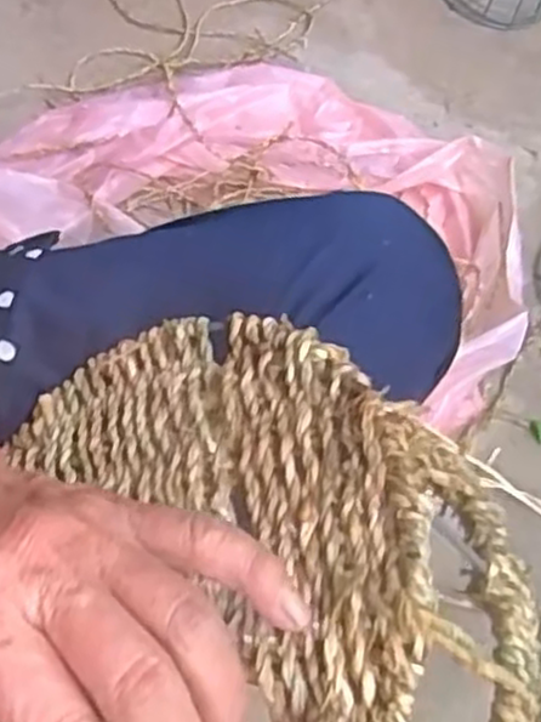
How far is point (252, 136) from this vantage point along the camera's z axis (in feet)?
3.253

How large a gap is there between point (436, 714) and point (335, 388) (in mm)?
528

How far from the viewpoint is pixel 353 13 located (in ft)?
3.966

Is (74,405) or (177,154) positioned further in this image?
(177,154)

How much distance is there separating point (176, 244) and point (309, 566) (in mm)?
190

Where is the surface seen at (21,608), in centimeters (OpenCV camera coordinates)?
(-6.5, 6.3, 23.4)

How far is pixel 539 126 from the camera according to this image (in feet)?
3.650

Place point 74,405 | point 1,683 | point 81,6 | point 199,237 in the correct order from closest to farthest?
1. point 1,683
2. point 74,405
3. point 199,237
4. point 81,6

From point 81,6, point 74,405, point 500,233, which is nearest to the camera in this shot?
point 74,405

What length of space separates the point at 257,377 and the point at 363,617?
98 millimetres

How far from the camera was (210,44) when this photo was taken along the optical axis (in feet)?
3.691

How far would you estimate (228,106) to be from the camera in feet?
3.298

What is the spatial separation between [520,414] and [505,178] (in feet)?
0.870

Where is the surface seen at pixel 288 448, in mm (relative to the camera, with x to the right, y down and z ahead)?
(6, 29, 312)

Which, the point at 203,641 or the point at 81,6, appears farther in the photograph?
the point at 81,6

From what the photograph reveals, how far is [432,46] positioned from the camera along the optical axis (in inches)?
46.69

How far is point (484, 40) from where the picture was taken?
1206 mm

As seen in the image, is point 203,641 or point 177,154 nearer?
point 203,641

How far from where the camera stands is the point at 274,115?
1026mm

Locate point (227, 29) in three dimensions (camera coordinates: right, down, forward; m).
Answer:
(-0.059, -0.454, 1.144)

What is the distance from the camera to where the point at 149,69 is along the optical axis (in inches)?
41.99

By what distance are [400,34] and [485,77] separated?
0.144m

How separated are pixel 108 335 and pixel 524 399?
0.634 meters
